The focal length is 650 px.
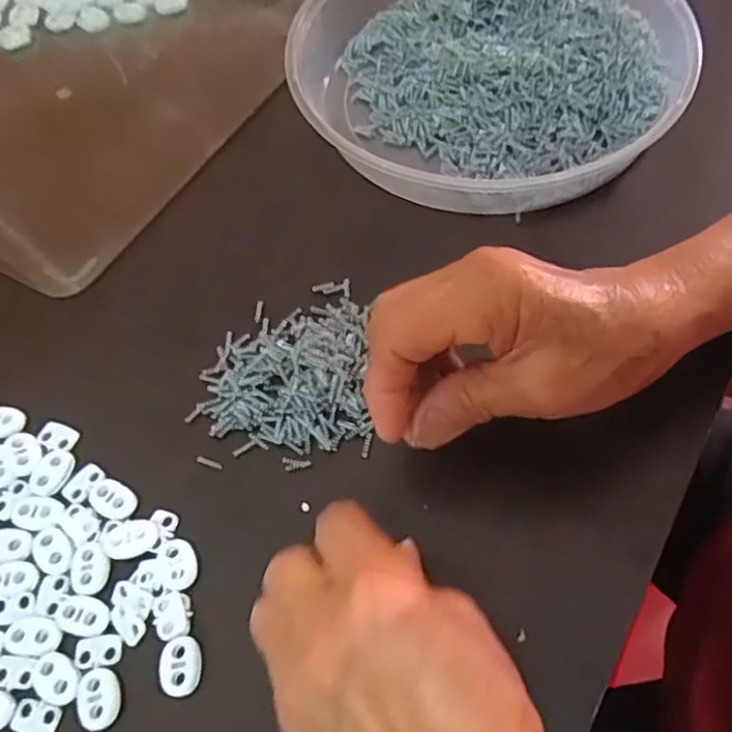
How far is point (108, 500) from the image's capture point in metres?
0.31

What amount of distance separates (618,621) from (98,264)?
1.088 feet

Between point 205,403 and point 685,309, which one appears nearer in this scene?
point 685,309

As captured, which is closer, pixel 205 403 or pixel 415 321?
pixel 415 321

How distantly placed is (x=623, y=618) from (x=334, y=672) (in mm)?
134

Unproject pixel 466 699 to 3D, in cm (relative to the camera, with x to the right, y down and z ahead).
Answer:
(3.1, 10.0, 18.5)

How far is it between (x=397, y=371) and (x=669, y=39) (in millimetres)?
303

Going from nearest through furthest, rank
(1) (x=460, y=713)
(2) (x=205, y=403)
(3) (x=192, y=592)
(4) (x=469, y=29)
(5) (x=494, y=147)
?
(1) (x=460, y=713), (3) (x=192, y=592), (2) (x=205, y=403), (5) (x=494, y=147), (4) (x=469, y=29)

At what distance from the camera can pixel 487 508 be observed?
0.28 metres

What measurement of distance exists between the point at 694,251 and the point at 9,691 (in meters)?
0.33

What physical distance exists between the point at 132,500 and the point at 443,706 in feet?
0.60

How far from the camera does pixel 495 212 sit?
36.0cm

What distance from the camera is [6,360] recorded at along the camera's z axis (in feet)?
1.21

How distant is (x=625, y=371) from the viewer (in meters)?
0.22

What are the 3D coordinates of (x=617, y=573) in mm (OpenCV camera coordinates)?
(111, 91, 264)

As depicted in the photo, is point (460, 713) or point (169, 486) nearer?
point (460, 713)

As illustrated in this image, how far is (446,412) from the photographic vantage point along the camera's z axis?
248 mm

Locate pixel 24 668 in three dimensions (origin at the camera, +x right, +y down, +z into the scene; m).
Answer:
(-0.136, 0.124, 0.281)

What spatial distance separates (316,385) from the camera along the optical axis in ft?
1.04

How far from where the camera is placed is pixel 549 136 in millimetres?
380

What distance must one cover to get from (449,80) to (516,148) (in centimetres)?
6.5

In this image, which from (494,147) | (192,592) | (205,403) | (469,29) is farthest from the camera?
(469,29)

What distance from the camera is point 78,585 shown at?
0.964 ft
